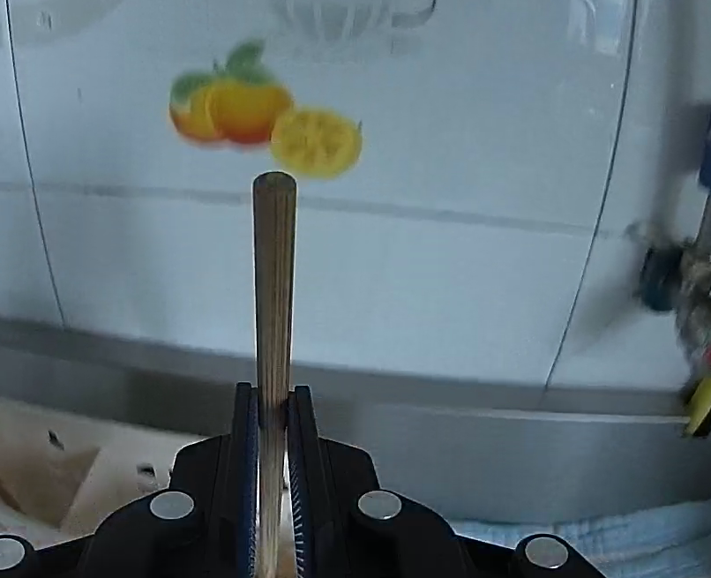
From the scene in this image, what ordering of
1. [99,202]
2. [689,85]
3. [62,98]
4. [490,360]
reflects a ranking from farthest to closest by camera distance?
[490,360] → [99,202] → [62,98] → [689,85]

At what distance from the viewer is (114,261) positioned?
31.4cm

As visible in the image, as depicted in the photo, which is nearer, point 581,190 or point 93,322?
point 581,190

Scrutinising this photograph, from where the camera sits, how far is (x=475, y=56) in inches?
9.34

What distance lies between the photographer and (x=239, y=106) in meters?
0.258

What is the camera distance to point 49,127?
10.51 inches

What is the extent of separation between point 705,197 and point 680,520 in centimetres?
26.0

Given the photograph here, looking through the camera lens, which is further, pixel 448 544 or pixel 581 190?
pixel 581 190

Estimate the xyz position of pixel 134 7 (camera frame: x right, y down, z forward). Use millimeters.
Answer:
(-107, -142, 230)

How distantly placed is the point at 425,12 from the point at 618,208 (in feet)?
0.476

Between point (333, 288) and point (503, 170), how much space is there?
0.115 metres

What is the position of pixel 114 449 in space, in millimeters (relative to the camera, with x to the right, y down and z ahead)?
(-120, 84, 250)

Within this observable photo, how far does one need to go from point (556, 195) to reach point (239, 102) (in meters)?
0.170

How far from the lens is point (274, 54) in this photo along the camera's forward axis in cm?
24.2

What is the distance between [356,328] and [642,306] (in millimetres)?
179

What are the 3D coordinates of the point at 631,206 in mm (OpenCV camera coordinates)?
(153, -42, 269)

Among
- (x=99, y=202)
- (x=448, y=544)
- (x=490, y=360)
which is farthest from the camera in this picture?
(x=490, y=360)

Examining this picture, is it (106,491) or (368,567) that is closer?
(368,567)

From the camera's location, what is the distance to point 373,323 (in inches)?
12.69

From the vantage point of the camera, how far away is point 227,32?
0.778ft

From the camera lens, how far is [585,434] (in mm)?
325

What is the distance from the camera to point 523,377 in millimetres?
336

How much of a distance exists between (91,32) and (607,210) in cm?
29.1
